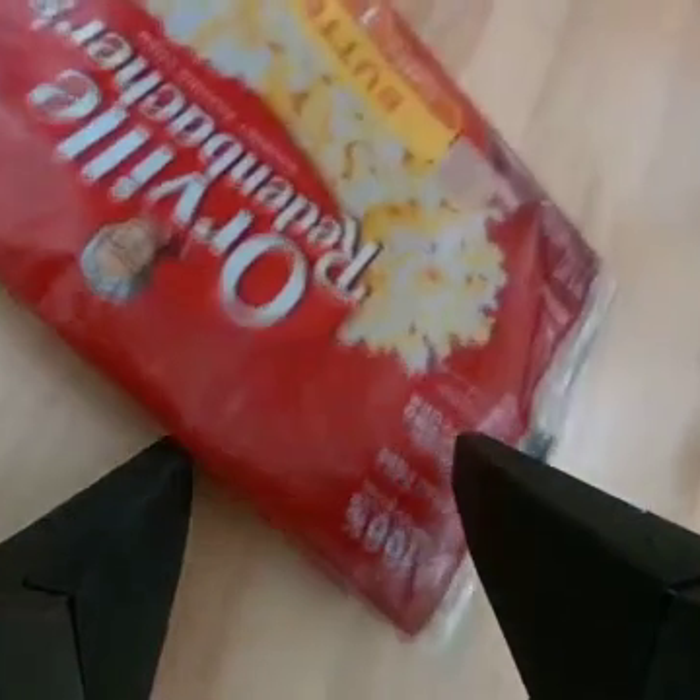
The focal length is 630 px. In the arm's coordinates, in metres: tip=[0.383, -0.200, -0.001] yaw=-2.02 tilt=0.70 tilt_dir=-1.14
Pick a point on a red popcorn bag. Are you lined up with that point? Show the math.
Red popcorn bag: pixel (226, 181)
Where the gripper would land if lowered straight down: (318, 466)
Gap right in the image ≈ -0.021 m
Gap up in the image ≈ 0.044 m
Image right, in the arm's axes = (cos(yaw), sin(yaw)) = (cos(-2.02), sin(-2.02)) = (-0.434, -0.901)
Image up, in the arm's axes = (-sin(yaw), cos(yaw)) = (0.901, -0.434)
Move = gap right × image right + gap up × image up = -0.021 × (-0.434, -0.901) + 0.044 × (0.901, -0.434) = (0.049, 0.000) m
Goal = tip + move = (0.383, -0.200) + (0.049, 0.000) = (0.432, -0.200) m
Length of the move = √(0.049² + 0.000²) = 0.049 m
Lined up (within 0.02 m)? 0.049 ≥ 0.02, so no
